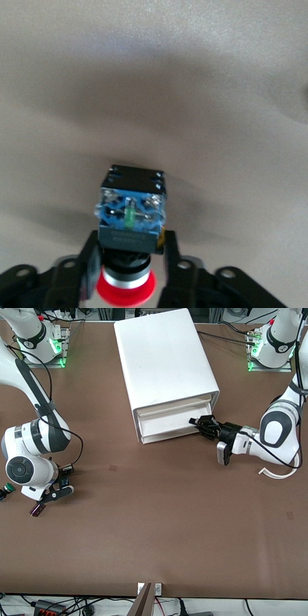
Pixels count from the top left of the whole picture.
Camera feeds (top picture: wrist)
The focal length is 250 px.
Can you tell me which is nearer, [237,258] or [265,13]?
[265,13]

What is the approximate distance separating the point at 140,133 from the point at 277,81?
7.6 cm

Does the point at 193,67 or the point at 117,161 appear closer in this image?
the point at 193,67

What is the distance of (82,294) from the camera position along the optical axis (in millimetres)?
117

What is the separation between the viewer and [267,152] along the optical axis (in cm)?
14.1

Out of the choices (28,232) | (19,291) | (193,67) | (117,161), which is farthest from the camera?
(28,232)

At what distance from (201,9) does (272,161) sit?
0.293 feet

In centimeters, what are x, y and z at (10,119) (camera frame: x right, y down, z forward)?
(-8.1, -2.0, 14.0)

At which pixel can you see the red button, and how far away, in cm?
(126, 284), 14.1 cm

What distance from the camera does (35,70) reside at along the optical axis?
0.424 ft

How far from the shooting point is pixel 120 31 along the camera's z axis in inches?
4.76

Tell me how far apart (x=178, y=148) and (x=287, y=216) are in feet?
0.272

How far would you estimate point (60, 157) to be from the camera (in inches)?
5.79

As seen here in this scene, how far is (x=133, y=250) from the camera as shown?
13.5 centimetres

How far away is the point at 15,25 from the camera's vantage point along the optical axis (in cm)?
12.2

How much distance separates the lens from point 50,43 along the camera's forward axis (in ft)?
0.407

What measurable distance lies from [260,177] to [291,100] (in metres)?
0.046

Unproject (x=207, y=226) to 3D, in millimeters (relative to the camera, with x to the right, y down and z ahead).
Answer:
(35, 47, 161)
